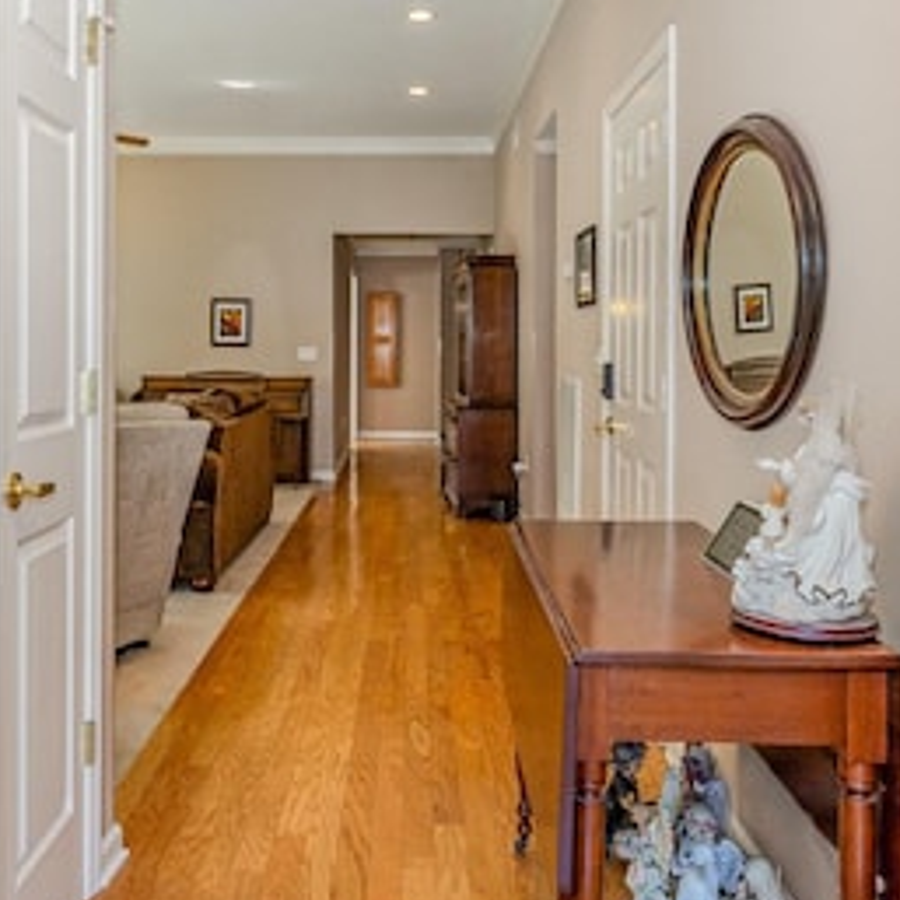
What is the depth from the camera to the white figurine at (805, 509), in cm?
158.6
